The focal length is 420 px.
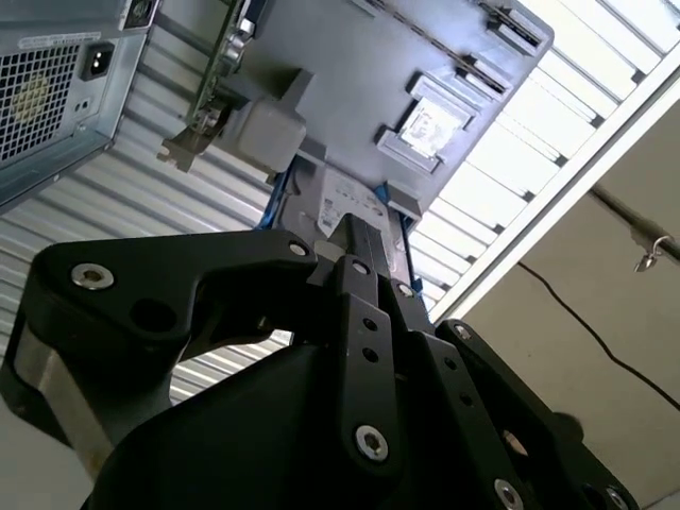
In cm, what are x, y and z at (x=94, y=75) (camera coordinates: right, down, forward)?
(-17.0, -12.4, 28.8)

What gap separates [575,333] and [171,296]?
5.717 ft

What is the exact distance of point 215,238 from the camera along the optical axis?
0.097 m

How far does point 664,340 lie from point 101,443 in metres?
1.981

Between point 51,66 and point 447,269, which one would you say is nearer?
point 51,66

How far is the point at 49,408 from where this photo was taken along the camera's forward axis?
7.4 cm

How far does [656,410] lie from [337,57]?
7.105ft

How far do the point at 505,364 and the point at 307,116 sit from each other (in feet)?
0.897

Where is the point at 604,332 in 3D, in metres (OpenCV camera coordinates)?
(0.978, 0.288, 1.536)

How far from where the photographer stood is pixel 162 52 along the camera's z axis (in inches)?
12.57

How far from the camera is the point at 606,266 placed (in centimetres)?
138.0

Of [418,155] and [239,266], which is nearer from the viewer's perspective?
[239,266]

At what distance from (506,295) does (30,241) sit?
1376 millimetres

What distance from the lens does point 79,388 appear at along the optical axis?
0.210ft

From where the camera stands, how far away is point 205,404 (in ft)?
0.211

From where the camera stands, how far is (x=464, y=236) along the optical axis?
40.1 cm

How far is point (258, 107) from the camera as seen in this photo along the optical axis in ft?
0.664

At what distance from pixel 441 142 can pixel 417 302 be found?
243 mm

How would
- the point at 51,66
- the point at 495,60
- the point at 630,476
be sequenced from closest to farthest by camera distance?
the point at 51,66 → the point at 495,60 → the point at 630,476

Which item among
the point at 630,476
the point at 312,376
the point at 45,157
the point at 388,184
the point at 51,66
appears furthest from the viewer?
the point at 630,476

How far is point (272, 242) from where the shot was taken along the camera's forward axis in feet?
0.354

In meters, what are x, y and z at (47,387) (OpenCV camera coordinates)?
(-0.050, 0.023, 0.071)

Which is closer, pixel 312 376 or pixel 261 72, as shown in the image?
pixel 312 376
